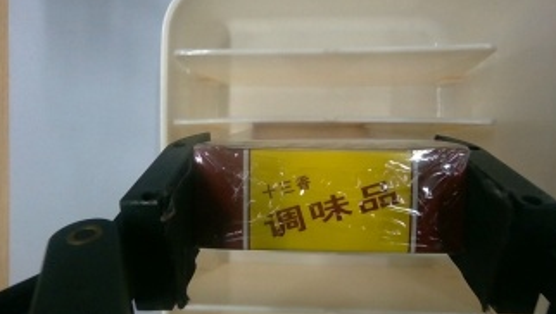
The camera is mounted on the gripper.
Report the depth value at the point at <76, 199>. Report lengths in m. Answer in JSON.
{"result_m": 0.224}
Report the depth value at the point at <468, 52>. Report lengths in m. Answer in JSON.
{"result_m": 0.143}
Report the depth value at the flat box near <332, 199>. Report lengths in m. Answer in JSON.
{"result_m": 0.081}
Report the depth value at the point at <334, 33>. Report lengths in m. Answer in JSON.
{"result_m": 0.201}
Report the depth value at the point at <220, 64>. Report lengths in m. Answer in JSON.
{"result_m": 0.171}
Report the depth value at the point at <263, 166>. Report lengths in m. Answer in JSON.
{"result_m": 0.080}
